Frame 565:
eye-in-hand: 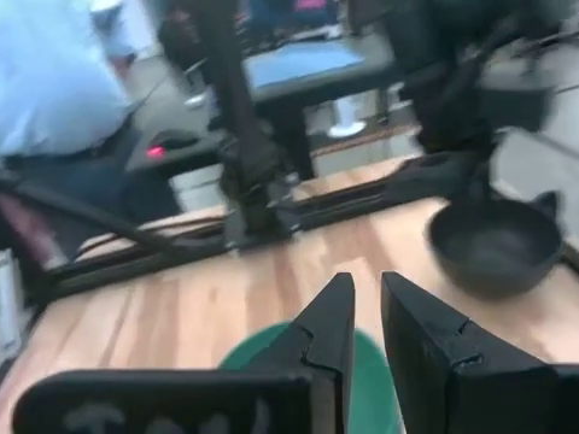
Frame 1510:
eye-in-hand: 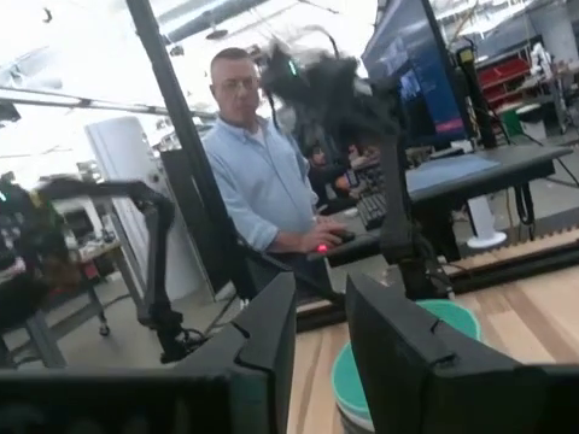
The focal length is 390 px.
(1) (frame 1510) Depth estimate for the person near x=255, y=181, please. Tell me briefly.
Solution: About 1359 millimetres.
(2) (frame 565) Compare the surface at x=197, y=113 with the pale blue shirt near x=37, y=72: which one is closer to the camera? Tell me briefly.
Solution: Closer: the pale blue shirt near x=37, y=72
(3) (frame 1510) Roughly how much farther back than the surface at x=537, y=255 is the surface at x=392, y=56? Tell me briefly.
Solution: Just about 468 millimetres.
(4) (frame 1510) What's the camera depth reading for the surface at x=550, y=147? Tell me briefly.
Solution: Maybe 1137 millimetres.
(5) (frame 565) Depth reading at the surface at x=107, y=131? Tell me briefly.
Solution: About 1075 millimetres from the camera.
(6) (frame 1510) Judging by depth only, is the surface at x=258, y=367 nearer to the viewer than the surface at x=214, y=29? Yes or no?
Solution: Yes.
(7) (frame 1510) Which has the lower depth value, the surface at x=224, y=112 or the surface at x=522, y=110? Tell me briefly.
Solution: The surface at x=224, y=112, it seems.
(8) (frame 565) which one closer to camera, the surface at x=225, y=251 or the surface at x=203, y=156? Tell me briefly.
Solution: the surface at x=225, y=251
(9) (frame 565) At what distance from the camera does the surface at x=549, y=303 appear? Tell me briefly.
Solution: Roughly 416 millimetres.
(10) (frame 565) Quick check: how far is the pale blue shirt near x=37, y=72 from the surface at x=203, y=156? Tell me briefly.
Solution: Estimated: 425 millimetres.
